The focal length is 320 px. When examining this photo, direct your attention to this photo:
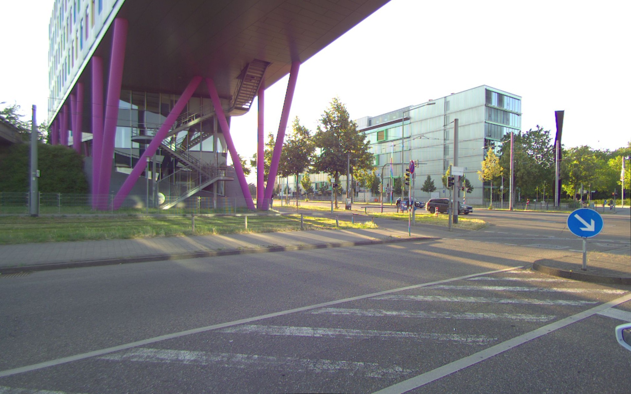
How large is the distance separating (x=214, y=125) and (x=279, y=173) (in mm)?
17144

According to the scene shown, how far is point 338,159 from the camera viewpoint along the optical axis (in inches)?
1468

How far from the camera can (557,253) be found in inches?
326

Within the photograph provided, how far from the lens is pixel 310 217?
22.1 meters

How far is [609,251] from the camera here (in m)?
8.80

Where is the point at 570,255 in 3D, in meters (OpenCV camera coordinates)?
(6.44, 1.38, 8.26)

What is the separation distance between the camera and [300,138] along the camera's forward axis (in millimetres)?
48686

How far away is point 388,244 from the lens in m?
11.2

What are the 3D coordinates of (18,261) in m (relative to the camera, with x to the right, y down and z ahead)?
(-6.47, 1.28, 6.98)

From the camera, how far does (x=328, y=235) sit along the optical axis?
12433 millimetres

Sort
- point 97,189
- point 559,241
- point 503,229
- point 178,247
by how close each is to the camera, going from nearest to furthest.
point 178,247 → point 559,241 → point 503,229 → point 97,189

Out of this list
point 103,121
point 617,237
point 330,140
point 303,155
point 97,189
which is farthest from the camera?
point 303,155

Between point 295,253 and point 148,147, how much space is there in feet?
77.9

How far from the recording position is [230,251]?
939 centimetres

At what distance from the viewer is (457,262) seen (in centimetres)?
794

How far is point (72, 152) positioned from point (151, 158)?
9.47 m

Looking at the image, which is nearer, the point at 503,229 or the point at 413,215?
the point at 503,229

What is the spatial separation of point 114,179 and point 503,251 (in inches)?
1344

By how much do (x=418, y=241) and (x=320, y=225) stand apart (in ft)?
17.1

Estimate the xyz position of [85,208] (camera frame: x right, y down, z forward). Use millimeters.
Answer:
(-16598, 608, 23095)

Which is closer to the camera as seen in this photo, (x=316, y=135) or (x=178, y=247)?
(x=178, y=247)

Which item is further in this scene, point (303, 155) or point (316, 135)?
point (303, 155)

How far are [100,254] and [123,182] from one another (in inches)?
853
